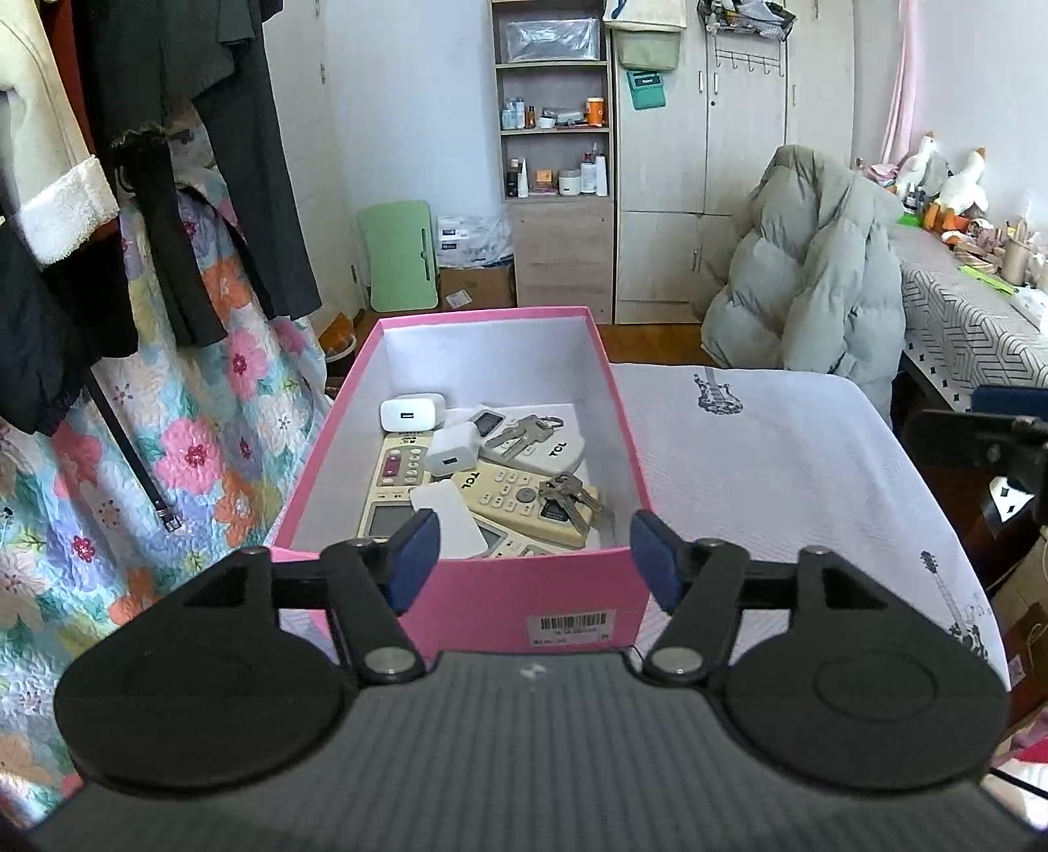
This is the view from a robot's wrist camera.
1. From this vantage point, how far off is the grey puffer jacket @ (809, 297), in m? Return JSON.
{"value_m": 0.864}
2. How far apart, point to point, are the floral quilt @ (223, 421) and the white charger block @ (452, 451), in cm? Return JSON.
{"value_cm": 81.6}
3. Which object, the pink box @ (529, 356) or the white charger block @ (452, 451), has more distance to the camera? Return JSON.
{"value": "pink box"}
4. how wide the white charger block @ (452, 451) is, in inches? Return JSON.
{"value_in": 1.9}
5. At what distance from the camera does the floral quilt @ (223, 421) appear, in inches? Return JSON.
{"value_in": 37.0}
